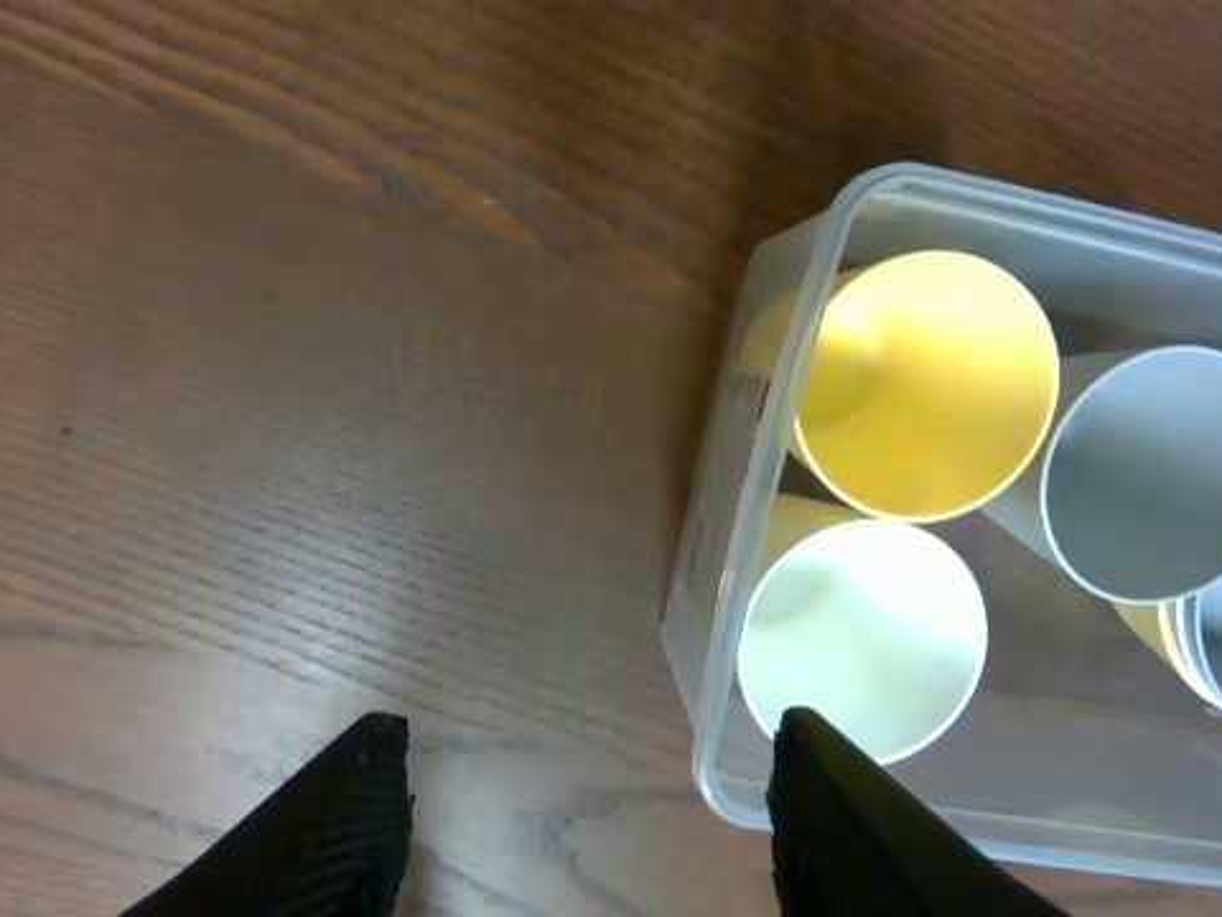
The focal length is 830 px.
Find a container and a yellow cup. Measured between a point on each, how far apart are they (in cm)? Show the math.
Container: pixel (1088, 775), depth ≈ 36.2 cm
Yellow cup: pixel (930, 398), depth ≈ 27.5 cm
Offset in the image plane ≈ 19.3 cm
Depth offset = 36.2 − 27.5 = 8.7 cm
Straight-line distance = √(offset in the image plane² + depth offset²) = √(19.3² + 8.7²) = 21.2 cm
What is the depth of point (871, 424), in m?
0.30
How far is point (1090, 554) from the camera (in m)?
0.26
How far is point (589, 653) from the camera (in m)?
0.32
